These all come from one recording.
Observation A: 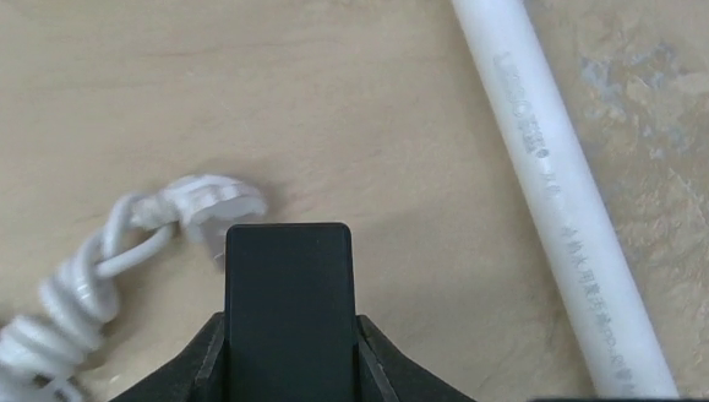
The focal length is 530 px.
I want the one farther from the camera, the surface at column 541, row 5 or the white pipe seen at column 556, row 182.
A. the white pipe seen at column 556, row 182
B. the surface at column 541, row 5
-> B
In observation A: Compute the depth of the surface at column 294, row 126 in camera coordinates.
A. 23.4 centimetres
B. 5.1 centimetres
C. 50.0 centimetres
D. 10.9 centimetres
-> A
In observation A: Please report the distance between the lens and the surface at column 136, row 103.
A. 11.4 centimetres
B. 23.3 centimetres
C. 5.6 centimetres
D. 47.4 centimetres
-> B
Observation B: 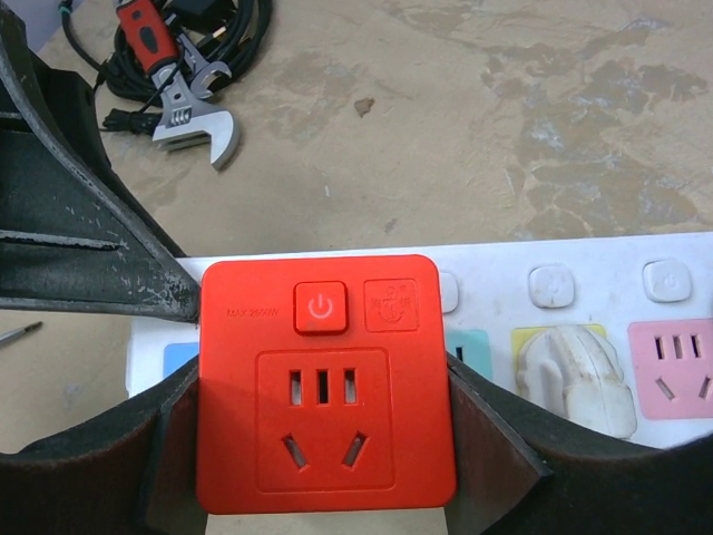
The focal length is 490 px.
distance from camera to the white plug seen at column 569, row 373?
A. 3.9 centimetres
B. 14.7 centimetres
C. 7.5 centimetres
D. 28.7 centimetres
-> B
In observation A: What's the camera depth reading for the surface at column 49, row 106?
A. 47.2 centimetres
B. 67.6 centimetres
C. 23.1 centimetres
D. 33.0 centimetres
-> C
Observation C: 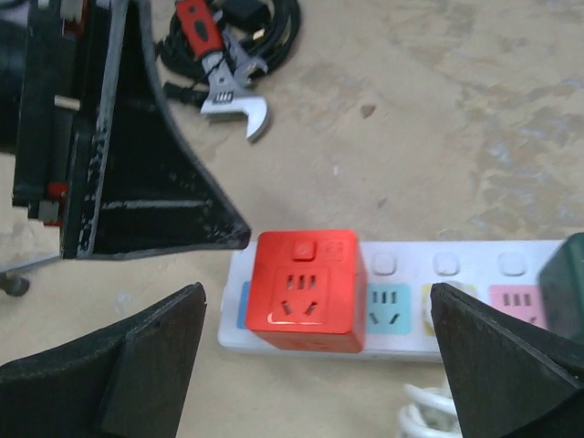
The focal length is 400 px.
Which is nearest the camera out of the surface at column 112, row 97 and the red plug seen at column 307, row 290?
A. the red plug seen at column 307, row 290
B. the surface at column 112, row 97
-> B
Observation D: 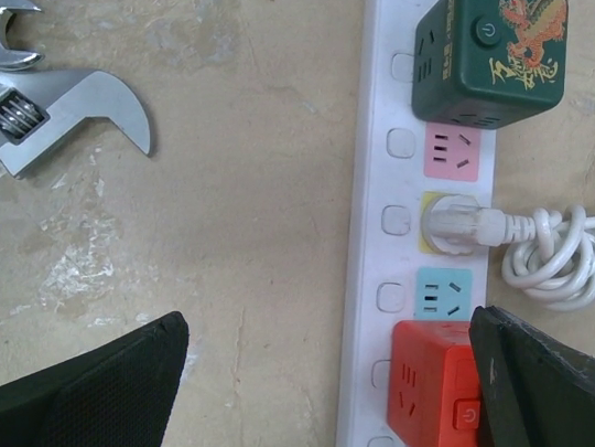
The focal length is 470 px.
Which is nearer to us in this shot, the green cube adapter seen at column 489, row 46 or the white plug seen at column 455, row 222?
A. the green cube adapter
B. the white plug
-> A
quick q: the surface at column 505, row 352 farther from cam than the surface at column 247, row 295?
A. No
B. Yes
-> A
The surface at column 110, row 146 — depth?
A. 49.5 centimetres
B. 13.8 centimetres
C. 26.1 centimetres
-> C
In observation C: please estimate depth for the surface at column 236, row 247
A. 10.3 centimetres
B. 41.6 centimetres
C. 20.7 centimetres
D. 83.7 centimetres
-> C
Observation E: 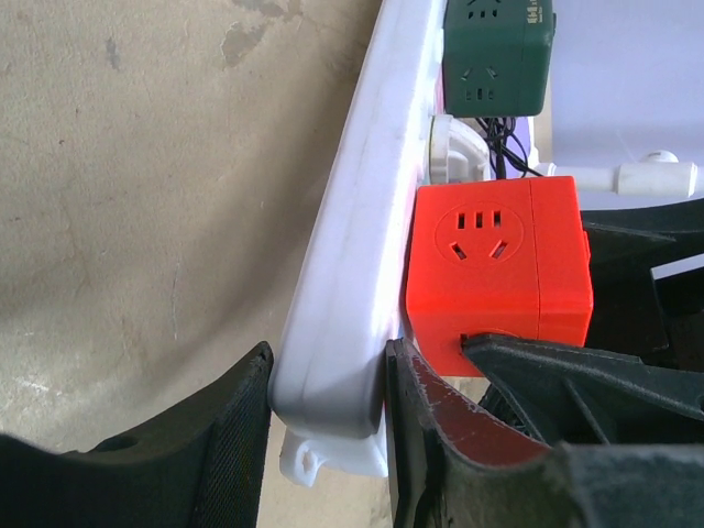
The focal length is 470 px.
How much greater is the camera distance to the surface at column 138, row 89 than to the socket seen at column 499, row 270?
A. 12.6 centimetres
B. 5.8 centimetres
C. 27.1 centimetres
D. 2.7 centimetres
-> D
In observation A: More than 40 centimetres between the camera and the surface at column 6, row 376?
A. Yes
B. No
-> B
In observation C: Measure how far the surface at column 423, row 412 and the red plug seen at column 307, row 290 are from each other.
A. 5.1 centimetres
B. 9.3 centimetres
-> B
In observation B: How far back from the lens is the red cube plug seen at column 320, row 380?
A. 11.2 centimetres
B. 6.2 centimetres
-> A
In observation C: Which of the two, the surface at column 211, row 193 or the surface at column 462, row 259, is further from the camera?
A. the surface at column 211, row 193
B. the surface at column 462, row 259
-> B
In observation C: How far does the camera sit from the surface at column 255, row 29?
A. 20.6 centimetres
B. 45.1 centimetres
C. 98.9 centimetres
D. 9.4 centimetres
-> B
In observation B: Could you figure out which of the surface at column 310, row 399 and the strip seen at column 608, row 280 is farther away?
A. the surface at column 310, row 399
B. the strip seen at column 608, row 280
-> B
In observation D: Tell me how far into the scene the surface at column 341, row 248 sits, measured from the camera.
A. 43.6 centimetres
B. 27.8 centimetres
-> B
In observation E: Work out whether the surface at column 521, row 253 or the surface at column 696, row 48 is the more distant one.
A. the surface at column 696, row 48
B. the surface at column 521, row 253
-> A
